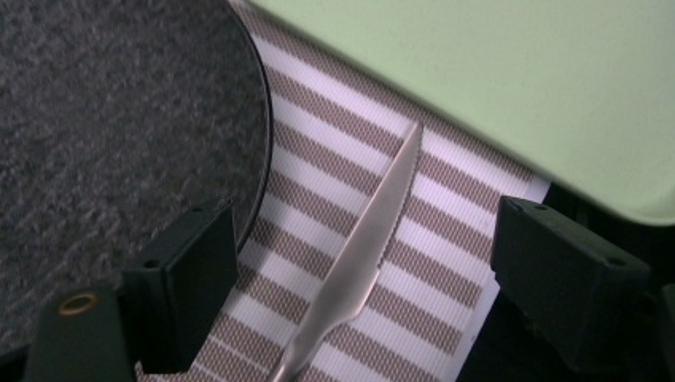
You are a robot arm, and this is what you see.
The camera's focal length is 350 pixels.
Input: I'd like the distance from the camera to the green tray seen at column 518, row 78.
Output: The distance between the lens and the green tray seen at column 518, row 78 is 18 cm.
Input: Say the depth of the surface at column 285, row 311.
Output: The surface at column 285, row 311 appears at a camera distance of 16 cm.
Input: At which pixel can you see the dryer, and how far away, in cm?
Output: I don't see the dryer anywhere in the frame.
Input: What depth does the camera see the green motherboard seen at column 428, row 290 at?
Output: I can't find the green motherboard in this picture.
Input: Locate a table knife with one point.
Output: column 365, row 247
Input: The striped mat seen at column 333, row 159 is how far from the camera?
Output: In camera coordinates, the striped mat seen at column 333, row 159 has a depth of 18 cm.
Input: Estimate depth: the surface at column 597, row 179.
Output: The surface at column 597, row 179 sits 17 cm from the camera.
